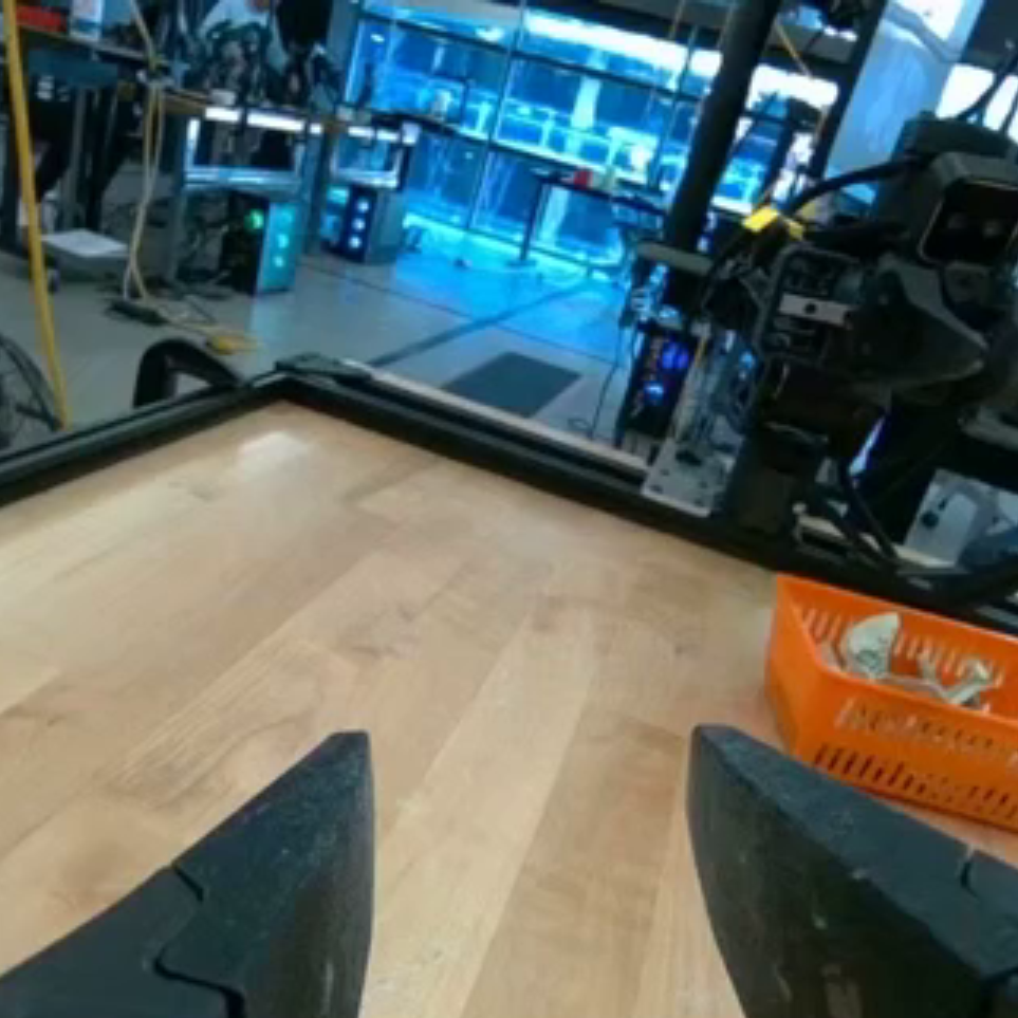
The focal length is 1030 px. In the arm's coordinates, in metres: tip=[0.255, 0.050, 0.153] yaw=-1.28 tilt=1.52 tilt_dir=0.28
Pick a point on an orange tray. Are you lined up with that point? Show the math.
Orange tray: pixel (968, 762)
Where the gripper would land if lowered straight down: below the image
Gap right in the image ≈ 0.264 m
Gap up in the image ≈ 0.287 m
Image right, in the arm's axes = (cos(yaw), sin(yaw)) = (cos(-1.28), sin(-1.28)) = (0.287, -0.958)
Image up, in the arm's axes = (-sin(yaw), cos(yaw)) = (0.958, 0.287)
Move = gap right × image right + gap up × image up = 0.264 × (0.287, -0.958) + 0.287 × (0.958, 0.287) = (0.351, -0.171) m
Goal = tip + move = (0.255, 0.050) + (0.351, -0.171) = (0.606, -0.121) m
Distance to move = √(0.351² + (-0.171)²) = 0.390 m
Lined up (within 0.02 m)? 0.390 ≥ 0.02, so no
